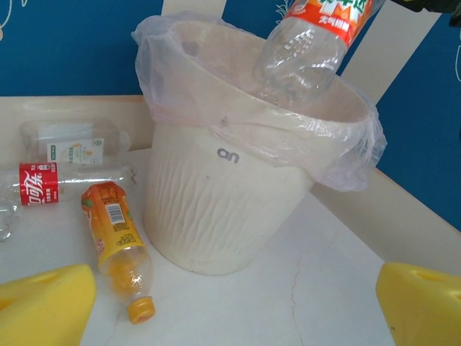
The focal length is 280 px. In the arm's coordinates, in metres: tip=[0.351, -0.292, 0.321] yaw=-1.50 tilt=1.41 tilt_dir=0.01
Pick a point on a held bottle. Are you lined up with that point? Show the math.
Held bottle: at (317, 43)
Spot straight below the gripper: below the image
Error right in the image ~ 0.041 m
Error up in the image ~ 0.157 m
Image right, in the arm's axes = (cos(yaw), sin(yaw)) = (cos(-1.50), sin(-1.50)) = (0.071, -0.997)
Image up, in the arm's axes = (-sin(yaw), cos(yaw)) = (0.997, 0.071)
Move = error right * image right + error up * image up = 0.041 * (0.071, -0.997) + 0.157 * (0.997, 0.071) = (0.159, -0.030) m
Goal = tip + move = (0.351, -0.292) + (0.159, -0.030) = (0.510, -0.322) m
Distance to move = sqrt(0.159**2 + (-0.030)**2) = 0.162 m
Lined up (within 0.02 m)? 0.162 >= 0.02, so no
